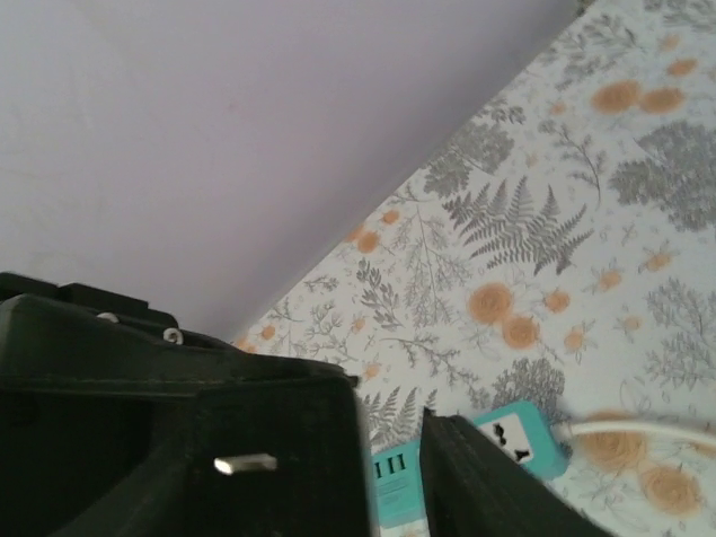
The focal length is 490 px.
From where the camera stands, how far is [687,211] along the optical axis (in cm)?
39.5

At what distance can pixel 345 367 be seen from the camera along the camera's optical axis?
499mm

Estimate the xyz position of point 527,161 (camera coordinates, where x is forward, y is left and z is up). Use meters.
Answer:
(0.505, -0.171, 0.108)

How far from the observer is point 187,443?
7.4cm

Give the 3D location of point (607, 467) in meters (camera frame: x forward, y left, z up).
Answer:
(0.339, -0.169, -0.136)

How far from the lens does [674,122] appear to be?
438mm

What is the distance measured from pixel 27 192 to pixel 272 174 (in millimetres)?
256

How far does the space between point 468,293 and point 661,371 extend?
0.539ft

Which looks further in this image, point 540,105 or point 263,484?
point 540,105

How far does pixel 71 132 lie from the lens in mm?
447

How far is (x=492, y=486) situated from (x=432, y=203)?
49.5 cm

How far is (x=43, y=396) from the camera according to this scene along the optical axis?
0.113 m

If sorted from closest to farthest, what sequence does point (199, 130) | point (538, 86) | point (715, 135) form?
point (715, 135), point (199, 130), point (538, 86)

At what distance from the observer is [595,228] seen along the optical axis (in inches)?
16.88

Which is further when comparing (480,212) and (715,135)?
(480,212)

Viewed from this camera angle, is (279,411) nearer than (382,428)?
Yes

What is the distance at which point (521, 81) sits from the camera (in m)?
0.566

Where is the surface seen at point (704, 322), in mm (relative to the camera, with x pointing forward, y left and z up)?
(352, -240, -37)

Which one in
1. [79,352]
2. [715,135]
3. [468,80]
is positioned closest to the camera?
[79,352]

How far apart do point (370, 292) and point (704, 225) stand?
0.971 feet

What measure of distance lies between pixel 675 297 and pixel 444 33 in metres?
0.377

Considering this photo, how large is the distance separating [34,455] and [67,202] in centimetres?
44.9

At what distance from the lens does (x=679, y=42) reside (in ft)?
1.565
